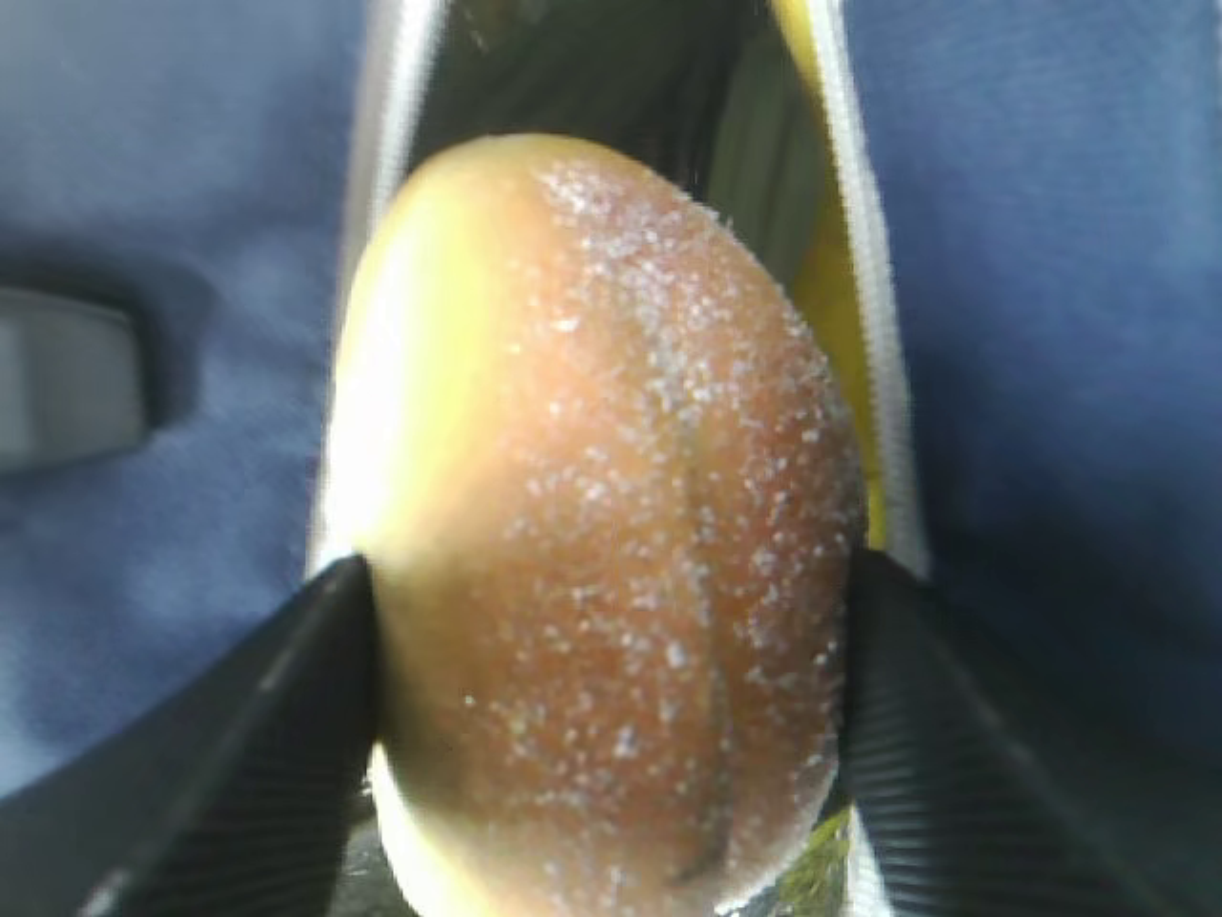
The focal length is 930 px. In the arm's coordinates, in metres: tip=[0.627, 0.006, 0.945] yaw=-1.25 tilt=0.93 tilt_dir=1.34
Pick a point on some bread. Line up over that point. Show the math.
Bread: pixel (594, 518)
Going straight down, the gripper lands at: (606, 620)
Offset right in the picture ≈ 0.019 m
Offset up in the picture ≈ 0.015 m
Picture right, in the arm's axes = (cos(yaw), sin(yaw)) = (cos(-1.25), sin(-1.25)) = (0.315, -0.949)
Picture up, in the arm's axes = (-sin(yaw), cos(yaw)) = (0.949, 0.315)
Move = offset right × picture right + offset up × picture up = 0.019 × (0.315, -0.949) + 0.015 × (0.949, 0.315) = (0.020, -0.013) m
New position = tip + move = (0.627, 0.006) + (0.020, -0.013) = (0.647, -0.007) m
Distance to move = √(0.020² + (-0.013)²) = 0.024 m
Lined up already (within 0.02 m)? 0.024 ≥ 0.02, so no
